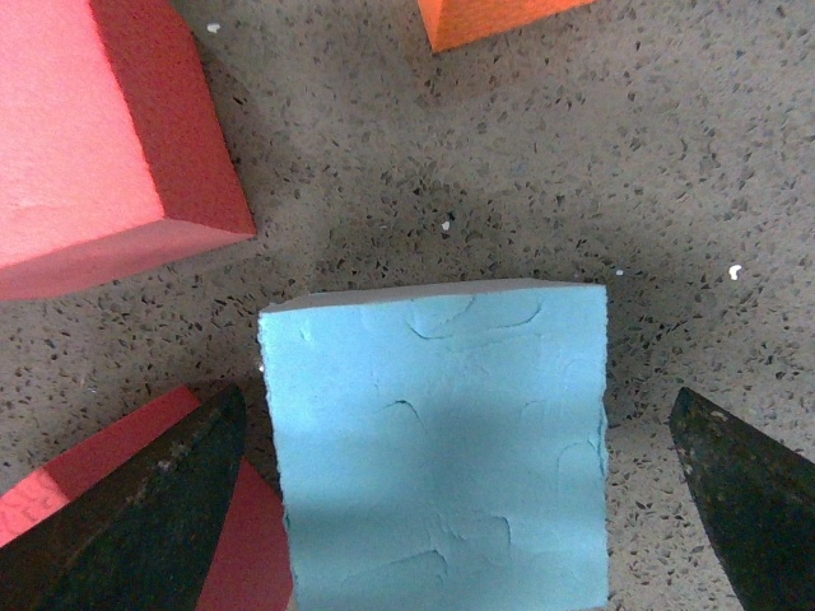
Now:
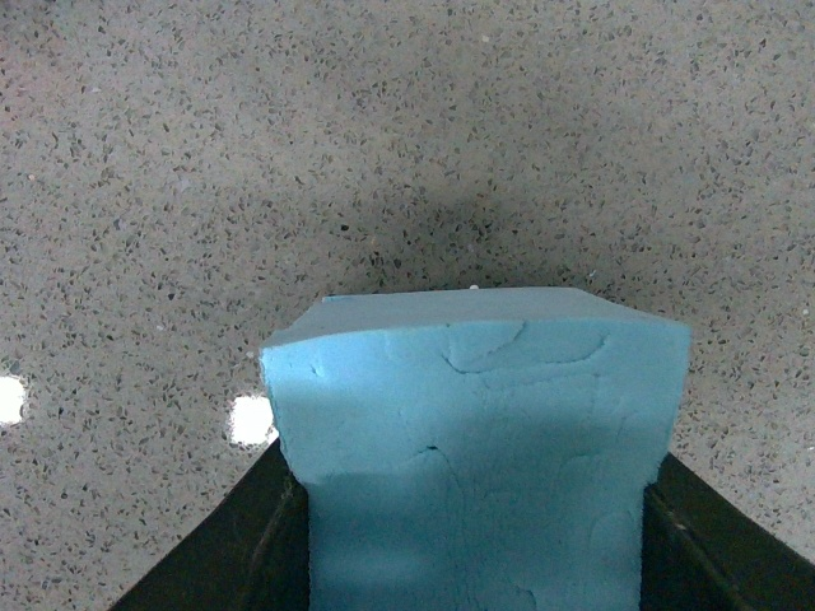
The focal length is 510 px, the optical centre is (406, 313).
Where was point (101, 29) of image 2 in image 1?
[778, 14]
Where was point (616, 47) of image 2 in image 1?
out of view
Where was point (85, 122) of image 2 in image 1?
[732, 135]
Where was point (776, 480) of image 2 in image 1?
out of view
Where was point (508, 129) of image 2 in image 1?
out of view
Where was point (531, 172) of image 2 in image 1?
out of view
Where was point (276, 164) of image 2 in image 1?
out of view
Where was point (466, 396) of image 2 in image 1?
moved
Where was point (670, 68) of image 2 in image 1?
out of view
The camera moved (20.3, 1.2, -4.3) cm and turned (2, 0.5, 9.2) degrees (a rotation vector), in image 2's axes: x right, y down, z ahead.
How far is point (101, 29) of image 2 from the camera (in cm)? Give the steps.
Same point in image 1: (778, 14)
Lens distortion: small
Without the rotation = (778, 14) rotated by (-2, -0.5, -9.2) degrees = (714, -14)
Disparity in x = 714 - 101 = 613 px
Pixels from centre = 714 - 406 = 308 px
Depth = (focal length × move right - pixels from centre × move ahead) / disparity = (510 × 20.3 - 308 × (-4.3)) / 613 = (10353 - (-1324.4)) / 613 = 11677.4 / 613 = 19.0 cm
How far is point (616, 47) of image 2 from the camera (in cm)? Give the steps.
Same point in image 1: out of view, so can't triangulate
Estimated depth ≈ 19.8 cm
